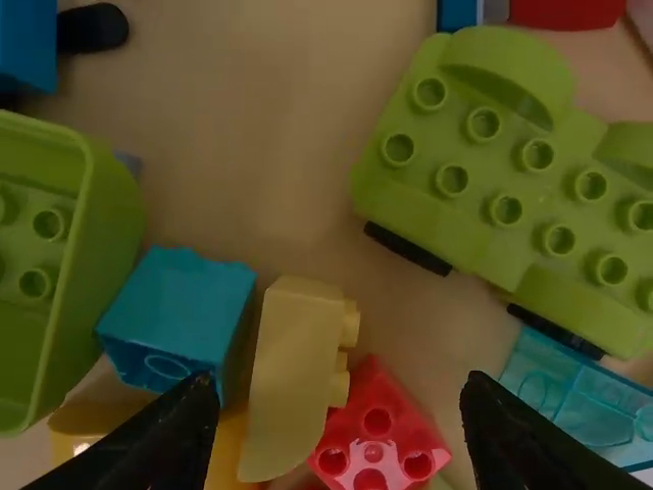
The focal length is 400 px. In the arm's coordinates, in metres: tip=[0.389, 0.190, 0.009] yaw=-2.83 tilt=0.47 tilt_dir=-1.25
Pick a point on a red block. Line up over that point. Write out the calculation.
Red block: at (379, 434)
Where the gripper would land: (337, 388)
Offset right in the picture ≈ 0.011 m
Offset up in the picture ≈ -0.016 m
Picture right, in the arm's axes = (cos(yaw), sin(yaw)) = (cos(-2.83), sin(-2.83)) = (-0.952, -0.307)
Picture up, in the arm's axes = (-sin(yaw), cos(yaw)) = (0.307, -0.952)
Move = offset right * picture right + offset up * picture up = 0.011 * (-0.952, -0.307) + (-0.016) * (0.307, -0.952) = (-0.015, 0.012) m
New position = tip + move = (0.389, 0.190) + (-0.015, 0.012) = (0.374, 0.202) m
Length of the move = sqrt((-0.015)^2 + 0.012^2) = 0.019 m
Lined up before moving (within 0.02 m)? 0.019 < 0.02, so yes
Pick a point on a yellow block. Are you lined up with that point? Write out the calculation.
Yellow block: at (291, 377)
Where the gripper would land: (337, 388)
Offset right in the picture ≈ -0.012 m
Offset up in the picture ≈ 0.003 m
Picture right, in the arm's axes = (cos(yaw), sin(yaw)) = (cos(-2.83), sin(-2.83)) = (-0.952, -0.307)
Picture up, in the arm's axes = (-sin(yaw), cos(yaw)) = (0.307, -0.952)
Move = offset right * picture right + offset up * picture up = -0.012 * (-0.952, -0.307) + 0.003 * (0.307, -0.952) = (0.012, 0.001) m
New position = tip + move = (0.389, 0.190) + (0.012, 0.001) = (0.401, 0.191) m
Length of the move = sqrt(0.012^2 + 0.001^2) = 0.012 m
Lined up (within 0.02 m)? 0.012 < 0.02, so yes
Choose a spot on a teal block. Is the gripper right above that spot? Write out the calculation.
Teal block: at (178, 311)
Where the gripper would land: (337, 388)
Offset right in the picture ≈ -0.044 m
Offset up in the picture ≈ 0.017 m
Picture right, in the arm's axes = (cos(yaw), sin(yaw)) = (cos(-2.83), sin(-2.83)) = (-0.952, -0.307)
Picture up, in the arm's axes = (-sin(yaw), cos(yaw)) = (0.307, -0.952)
Move = offset right * picture right + offset up * picture up = -0.044 * (-0.952, -0.307) + 0.017 * (0.307, -0.952) = (0.047, -0.003) m
New position = tip + move = (0.389, 0.190) + (0.047, -0.003) = (0.436, 0.187) m
Length of the move = sqrt(0.047^2 + (-0.003)^2) = 0.047 m
Lined up (within 0.02 m)? 0.047 >= 0.02, so no
